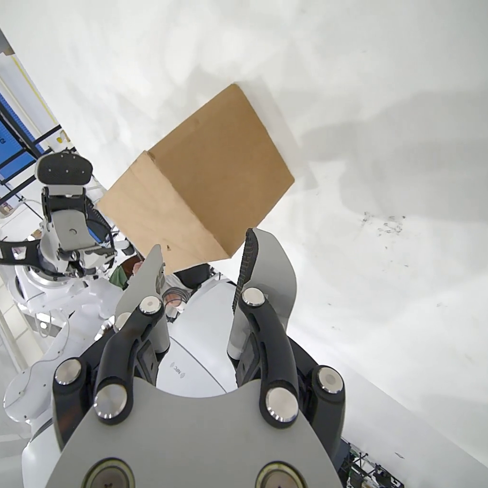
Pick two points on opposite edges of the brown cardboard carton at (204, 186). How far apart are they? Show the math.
Physical size ≈ 13.0 cm
Endpoints: (139, 250), (265, 129)
Size in the image = √((265 − 139)² + (250 − 129)²) = 175 px
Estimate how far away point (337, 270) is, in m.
0.202
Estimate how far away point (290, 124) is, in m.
0.135
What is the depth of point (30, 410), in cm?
46.3
